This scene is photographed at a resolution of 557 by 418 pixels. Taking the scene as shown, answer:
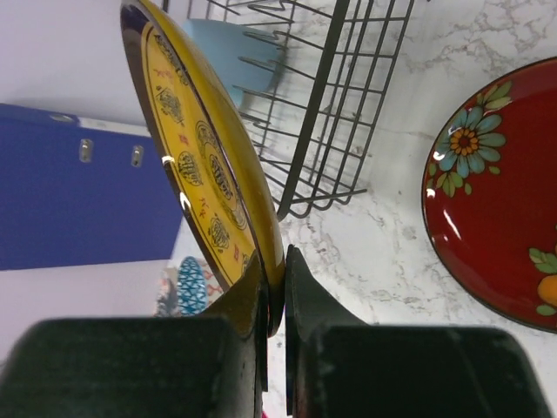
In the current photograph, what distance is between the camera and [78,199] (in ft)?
1.917

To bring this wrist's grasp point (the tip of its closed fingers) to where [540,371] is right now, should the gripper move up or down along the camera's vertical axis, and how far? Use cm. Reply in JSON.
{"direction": "down", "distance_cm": 8.7}

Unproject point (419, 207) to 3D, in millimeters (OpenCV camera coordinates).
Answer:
(117, -2, 294)

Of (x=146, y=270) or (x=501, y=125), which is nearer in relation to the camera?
(x=501, y=125)

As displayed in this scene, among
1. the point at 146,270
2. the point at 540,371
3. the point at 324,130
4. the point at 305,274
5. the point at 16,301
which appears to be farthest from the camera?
the point at 146,270

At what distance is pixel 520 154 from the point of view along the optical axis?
218 mm

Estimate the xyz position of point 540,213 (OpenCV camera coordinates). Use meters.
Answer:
(0.161, 0.002, 0.211)

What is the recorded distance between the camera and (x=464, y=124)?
238mm

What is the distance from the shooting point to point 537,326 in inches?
8.07

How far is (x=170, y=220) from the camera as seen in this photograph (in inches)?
28.07

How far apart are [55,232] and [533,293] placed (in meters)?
0.676

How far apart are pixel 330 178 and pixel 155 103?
22.8 centimetres

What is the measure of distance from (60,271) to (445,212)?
697 millimetres

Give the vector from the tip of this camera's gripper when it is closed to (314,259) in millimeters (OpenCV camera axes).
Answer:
(38, 39, 247)

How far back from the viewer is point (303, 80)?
420 mm

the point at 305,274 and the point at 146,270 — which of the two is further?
the point at 146,270

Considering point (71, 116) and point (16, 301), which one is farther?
point (16, 301)

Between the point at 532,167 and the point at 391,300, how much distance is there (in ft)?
0.525

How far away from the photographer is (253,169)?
96mm

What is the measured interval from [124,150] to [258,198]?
556 millimetres

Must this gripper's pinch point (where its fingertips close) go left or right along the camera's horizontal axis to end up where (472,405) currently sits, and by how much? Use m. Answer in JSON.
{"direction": "right", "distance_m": 0.018}

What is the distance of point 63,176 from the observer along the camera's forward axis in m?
0.549

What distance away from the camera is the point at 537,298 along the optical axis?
209mm

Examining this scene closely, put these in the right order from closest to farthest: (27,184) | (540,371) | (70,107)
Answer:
(540,371)
(27,184)
(70,107)

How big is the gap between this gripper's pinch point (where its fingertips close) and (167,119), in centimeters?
10.3

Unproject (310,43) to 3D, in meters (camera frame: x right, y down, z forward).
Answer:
(0.032, -0.200, 0.407)
